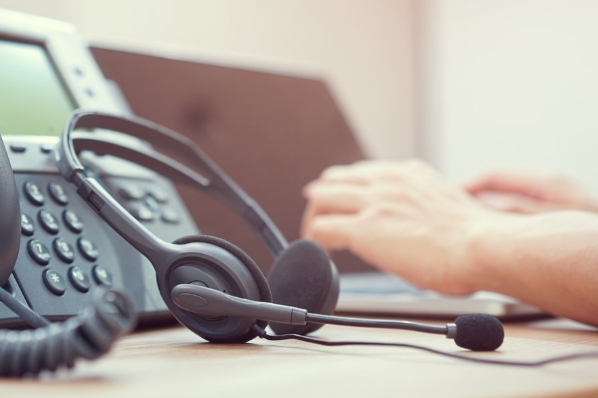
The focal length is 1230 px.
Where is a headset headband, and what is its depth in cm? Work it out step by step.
Location: (155, 164)
Endpoints: (61, 139), (286, 240)
Apparent span = sqrt((286 - 61)^2 + (240 - 139)^2) = 247 px
True span ≈ 12.7 cm
Depth = focal length * true span / apparent span = 1230 * 12.7 / 247 = 63.2 cm
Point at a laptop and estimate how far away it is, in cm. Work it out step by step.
Location: (271, 158)
Endpoints: (105, 42), (513, 318)
Apparent span = sqrt((513 - 105)^2 + (318 - 42)^2) = 493 px
True span ≈ 36.7 cm
Depth = focal length * true span / apparent span = 1230 * 36.7 / 493 = 91.6 cm
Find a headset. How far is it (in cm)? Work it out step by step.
Location: (218, 262)
Endpoints: (58, 144), (496, 347)
Apparent span = sqrt((496 - 58)^2 + (347 - 144)^2) = 483 px
True span ≈ 21.1 cm
Depth = focal length * true span / apparent span = 1230 * 21.1 / 483 = 53.7 cm
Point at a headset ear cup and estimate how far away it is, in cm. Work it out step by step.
Location: (247, 264)
Endpoints: (204, 233), (266, 327)
Apparent span = sqrt((266 - 204)^2 + (327 - 233)^2) = 113 px
True span ≈ 4.7 cm
Depth = focal length * true span / apparent span = 1230 * 4.7 / 113 = 51.2 cm
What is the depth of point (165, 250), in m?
0.521
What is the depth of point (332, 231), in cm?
75.4
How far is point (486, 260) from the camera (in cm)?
65.3
